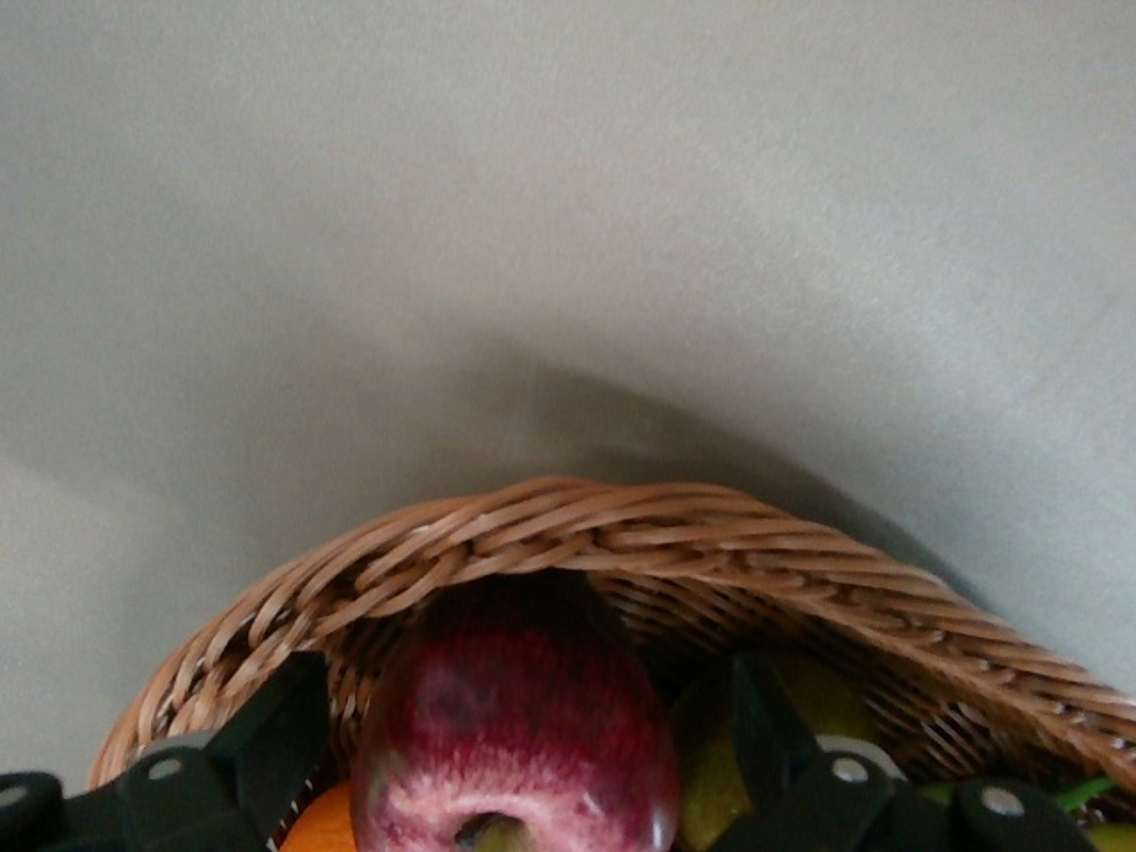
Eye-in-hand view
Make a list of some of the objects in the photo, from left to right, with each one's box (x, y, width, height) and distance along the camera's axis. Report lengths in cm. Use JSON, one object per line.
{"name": "brown wicker basket", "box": [91, 479, 1045, 341], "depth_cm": 14.2}
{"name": "red apple", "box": [351, 570, 329, 282], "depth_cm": 13.5}
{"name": "yellow-green fruit", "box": [671, 651, 206, 201], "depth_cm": 17.7}

